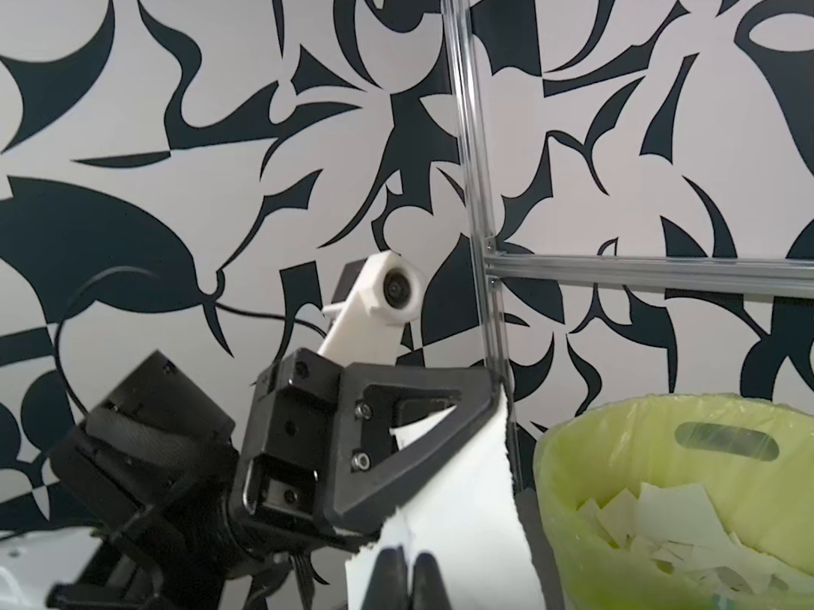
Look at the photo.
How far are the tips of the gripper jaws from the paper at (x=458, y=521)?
0.080 m
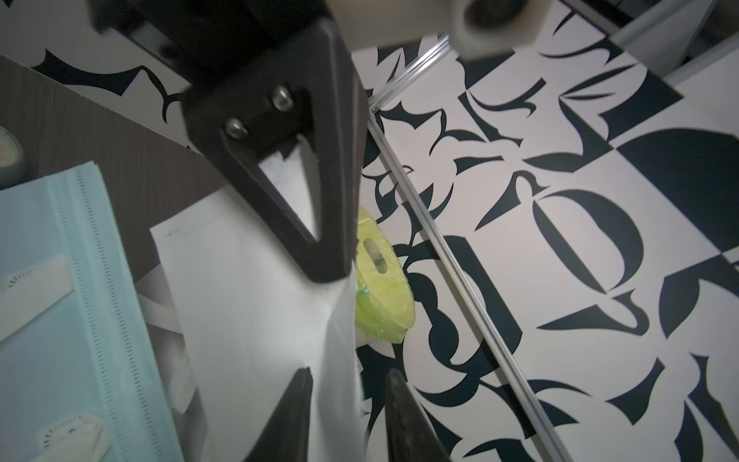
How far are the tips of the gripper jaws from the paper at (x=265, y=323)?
0.041 m
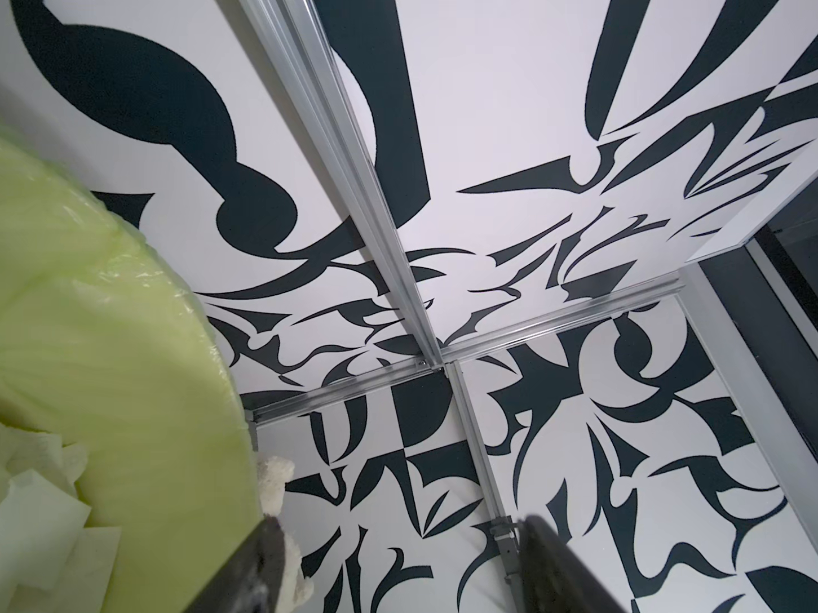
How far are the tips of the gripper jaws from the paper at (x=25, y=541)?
0.210 m
